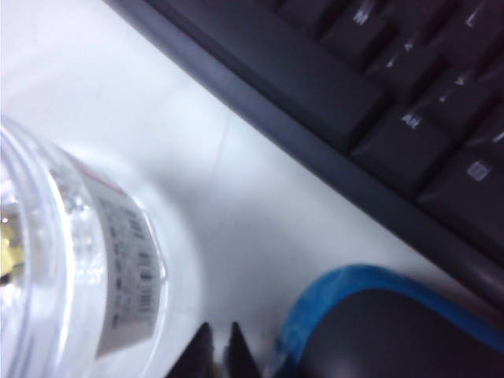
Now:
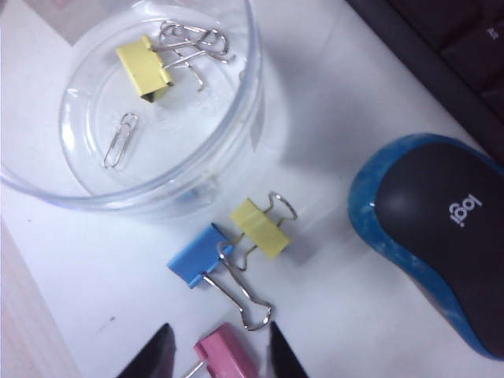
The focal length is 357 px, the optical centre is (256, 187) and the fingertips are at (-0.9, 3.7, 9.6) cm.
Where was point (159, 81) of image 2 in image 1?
out of view
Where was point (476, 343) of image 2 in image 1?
out of view
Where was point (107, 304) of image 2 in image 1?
out of view
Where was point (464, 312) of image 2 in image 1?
out of view
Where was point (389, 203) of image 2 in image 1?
out of view
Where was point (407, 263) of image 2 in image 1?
out of view
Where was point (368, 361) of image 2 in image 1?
out of view
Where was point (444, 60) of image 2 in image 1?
[356, 161]
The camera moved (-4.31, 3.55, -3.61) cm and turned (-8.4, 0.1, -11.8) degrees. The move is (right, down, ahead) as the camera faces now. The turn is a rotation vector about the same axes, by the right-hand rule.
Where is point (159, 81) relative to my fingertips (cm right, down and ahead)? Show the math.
Match in image 1: out of view, so can't triangulate
Estimated depth ≈ 15.8 cm
Right of the camera = (x − centre x) × depth / focal length = (159 − 256) × 15.8 / 357 = -4.3 cm
Down from the camera = (y − centre y) × depth / focal length = (81 − 187) × 15.8 / 357 = -4.7 cm
Offset = (right, down, depth) − fingertips = (-4.3, -4.7, 15.8) − (-0.9, 3.7, 9.6) = (-3.4, -8.4, 6.2) cm
Would closing now pinch that exact spot? no
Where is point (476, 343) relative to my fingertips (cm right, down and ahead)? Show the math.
Match in image 1: out of view, so can't triangulate
Estimated depth ≈ 13.1 cm
Right of the camera = (x − centre x) × depth / focal length = (476 − 256) × 13.1 / 357 = 8.1 cm
Down from the camera = (y − centre y) × depth / focal length = (343 − 187) × 13.1 / 357 = 5.7 cm
Offset = (right, down, depth) − fingertips = (8.1, 5.7, 13.1) − (-0.9, 3.7, 9.6) = (9.0, 2.0, 3.5) cm
Would closing now pinch that exact spot? no
